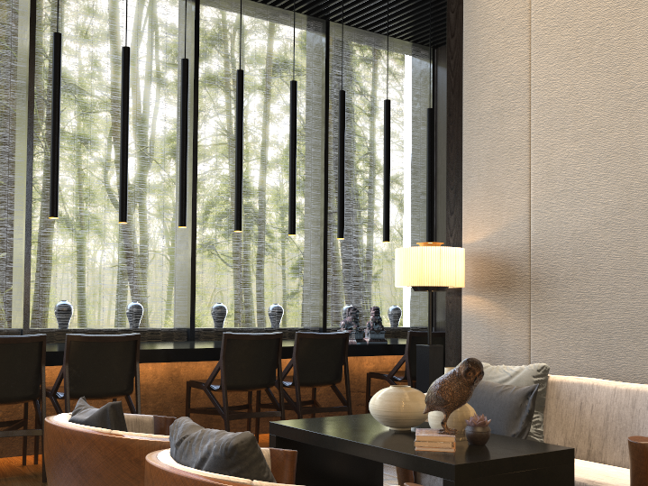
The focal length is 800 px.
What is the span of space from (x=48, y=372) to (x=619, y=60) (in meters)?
3.88

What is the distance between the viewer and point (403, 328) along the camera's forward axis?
8.79 metres

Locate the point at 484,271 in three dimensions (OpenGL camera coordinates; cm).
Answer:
(88, -16, -443)

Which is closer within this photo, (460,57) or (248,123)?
(460,57)

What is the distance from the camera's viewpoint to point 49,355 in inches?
192

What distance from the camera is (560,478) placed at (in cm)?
269

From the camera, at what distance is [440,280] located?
13.8 ft

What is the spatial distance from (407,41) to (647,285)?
230 inches

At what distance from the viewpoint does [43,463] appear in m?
4.32

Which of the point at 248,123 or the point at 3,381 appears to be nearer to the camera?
the point at 3,381

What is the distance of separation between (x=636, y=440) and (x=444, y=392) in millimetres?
716

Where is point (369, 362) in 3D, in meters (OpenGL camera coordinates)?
(0.39, -1.03, -6.84)

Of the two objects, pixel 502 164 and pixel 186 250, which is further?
pixel 186 250

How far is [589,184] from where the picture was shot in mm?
3933

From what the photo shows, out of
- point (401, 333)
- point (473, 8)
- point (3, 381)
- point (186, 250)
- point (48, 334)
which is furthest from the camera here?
point (401, 333)

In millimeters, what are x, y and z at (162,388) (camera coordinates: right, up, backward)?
(-1167, -1050, -5682)

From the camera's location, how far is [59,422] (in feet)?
8.49

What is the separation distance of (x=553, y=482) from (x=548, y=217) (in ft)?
5.75

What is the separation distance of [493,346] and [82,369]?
2350 millimetres

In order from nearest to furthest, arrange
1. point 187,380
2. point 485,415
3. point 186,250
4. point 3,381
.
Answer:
1. point 485,415
2. point 3,381
3. point 187,380
4. point 186,250

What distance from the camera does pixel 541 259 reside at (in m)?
4.13

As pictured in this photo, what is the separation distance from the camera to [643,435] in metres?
3.28

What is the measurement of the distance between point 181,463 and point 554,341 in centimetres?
256
